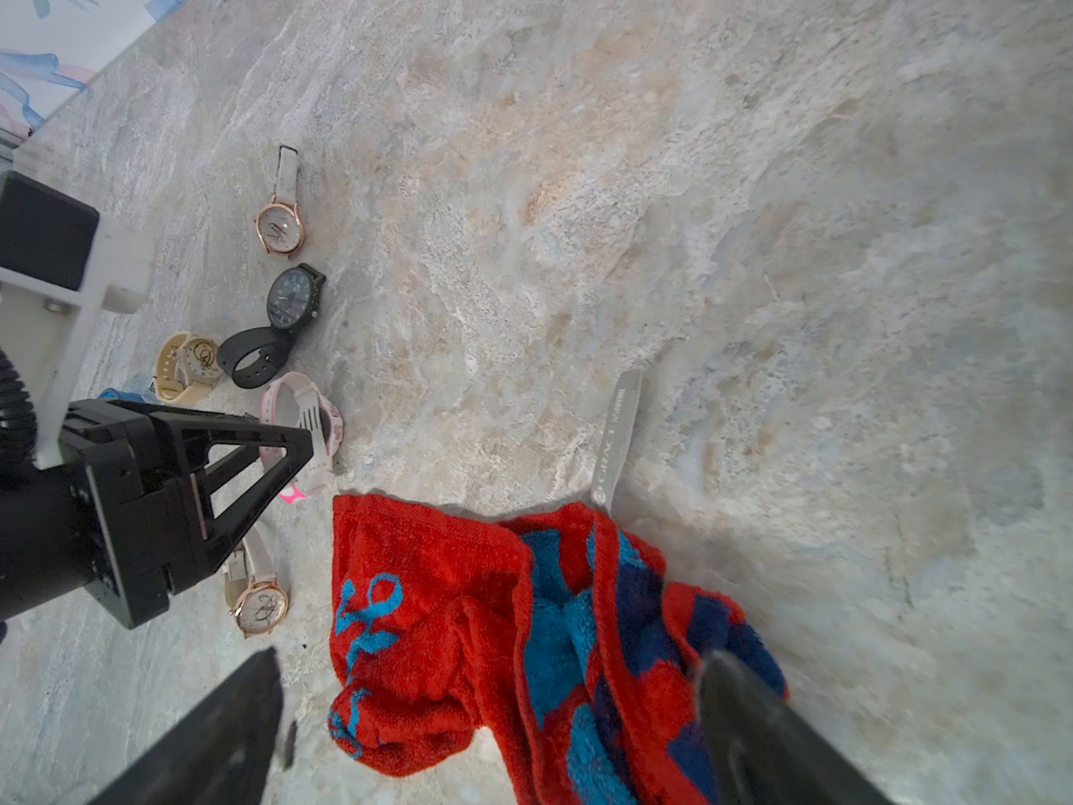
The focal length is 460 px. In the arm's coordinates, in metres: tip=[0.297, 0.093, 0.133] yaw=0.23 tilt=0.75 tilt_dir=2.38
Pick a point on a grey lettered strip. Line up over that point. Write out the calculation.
Grey lettered strip: pixel (617, 438)
Where the gripper would land: (611, 594)
Error right in the picture ≈ -0.002 m
Error up in the picture ≈ 0.056 m
Picture right, in the arm's axes = (cos(yaw), sin(yaw)) = (cos(0.23), sin(0.23)) = (0.974, 0.228)
Picture up, in the arm's axes = (-sin(yaw), cos(yaw)) = (-0.228, 0.974)
Move = error right · picture right + error up · picture up = -0.002 · (0.974, 0.228) + 0.056 · (-0.228, 0.974) = (-0.015, 0.054) m
Goal = tip + move = (0.297, 0.093) + (-0.015, 0.054) = (0.282, 0.147) m
Length of the move = √((-0.015)² + 0.054²) = 0.056 m
Lined up before the move (within 0.02 m)? 0.056 ≥ 0.02, so no
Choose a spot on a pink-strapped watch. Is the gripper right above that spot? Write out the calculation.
Pink-strapped watch: pixel (297, 408)
Where the gripper would land: (611, 594)
Error right in the picture ≈ -0.208 m
Error up in the picture ≈ 0.083 m
Picture right, in the arm's axes = (cos(yaw), sin(yaw)) = (cos(0.23), sin(0.23)) = (0.974, 0.228)
Picture up, in the arm's axes = (-sin(yaw), cos(yaw)) = (-0.228, 0.974)
Move = error right · picture right + error up · picture up = -0.208 · (0.974, 0.228) + 0.083 · (-0.228, 0.974) = (-0.222, 0.033) m
Goal = tip + move = (0.297, 0.093) + (-0.222, 0.033) = (0.075, 0.126) m
Length of the move = √((-0.222)² + 0.033²) = 0.224 m
Lined up (within 0.02 m)? 0.224 ≥ 0.02, so no
